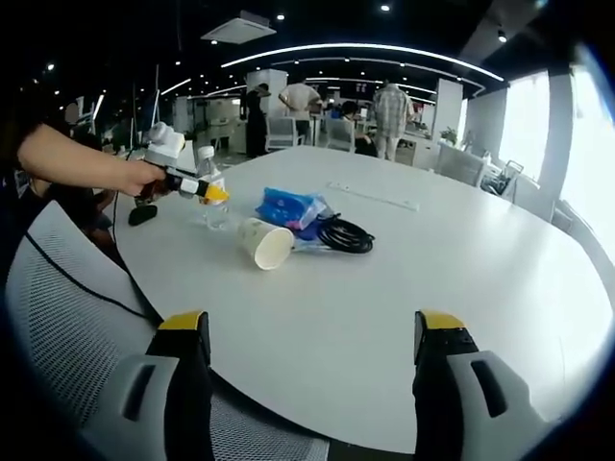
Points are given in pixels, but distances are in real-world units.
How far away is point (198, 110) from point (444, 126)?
22.030ft

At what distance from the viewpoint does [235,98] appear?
4.816 meters

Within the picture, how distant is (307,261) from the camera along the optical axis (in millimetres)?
347

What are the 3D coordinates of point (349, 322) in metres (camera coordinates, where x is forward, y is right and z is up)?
(0.247, 0.051, -0.126)

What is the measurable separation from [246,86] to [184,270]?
6.363m

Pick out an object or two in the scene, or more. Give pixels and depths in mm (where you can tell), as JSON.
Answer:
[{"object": "tipped paper cup", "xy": [264, 242], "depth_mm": 303}, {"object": "round white table", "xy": [462, 269], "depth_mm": 327}, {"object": "blue packet", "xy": [288, 207], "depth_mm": 435}, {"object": "coiled black cable", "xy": [343, 234]}]

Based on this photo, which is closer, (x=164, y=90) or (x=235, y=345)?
(x=235, y=345)

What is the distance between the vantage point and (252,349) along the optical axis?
206mm

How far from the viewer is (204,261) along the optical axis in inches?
12.88

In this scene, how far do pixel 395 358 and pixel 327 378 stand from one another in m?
0.087

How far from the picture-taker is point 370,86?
2.494 metres

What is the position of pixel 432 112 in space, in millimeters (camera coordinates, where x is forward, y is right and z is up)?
(4122, 3298, 3096)

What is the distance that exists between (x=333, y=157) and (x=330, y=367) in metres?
0.975

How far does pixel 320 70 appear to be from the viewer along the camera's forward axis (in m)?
4.673

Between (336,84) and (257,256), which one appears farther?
(336,84)

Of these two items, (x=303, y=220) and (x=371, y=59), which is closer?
(x=303, y=220)

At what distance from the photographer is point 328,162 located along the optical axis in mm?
897

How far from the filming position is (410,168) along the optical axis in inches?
37.23
